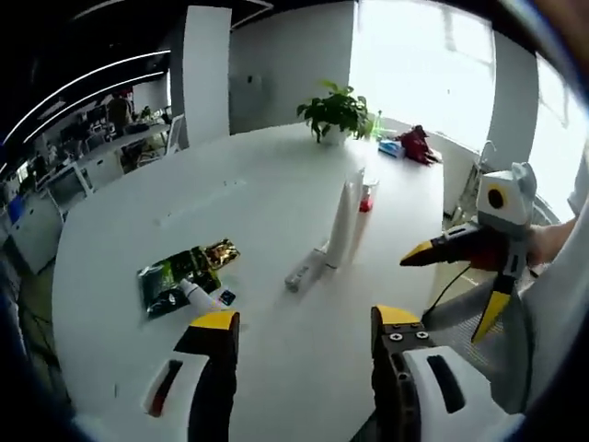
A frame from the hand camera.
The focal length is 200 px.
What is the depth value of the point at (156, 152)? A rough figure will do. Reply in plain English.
The point at (156, 152) lies at roughly 280 centimetres from the camera.
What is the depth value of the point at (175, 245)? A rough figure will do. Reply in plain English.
The point at (175, 245) lies at roughly 36 centimetres from the camera.
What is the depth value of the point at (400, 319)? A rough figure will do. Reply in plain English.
The point at (400, 319) lies at roughly 9 centimetres from the camera.
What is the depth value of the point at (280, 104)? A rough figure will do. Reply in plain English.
The point at (280, 104) lies at roughly 263 centimetres from the camera.
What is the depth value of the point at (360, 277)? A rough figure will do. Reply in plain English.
The point at (360, 277) lies at roughly 33 centimetres from the camera.
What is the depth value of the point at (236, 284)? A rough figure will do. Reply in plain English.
The point at (236, 284) lies at roughly 30 centimetres from the camera.
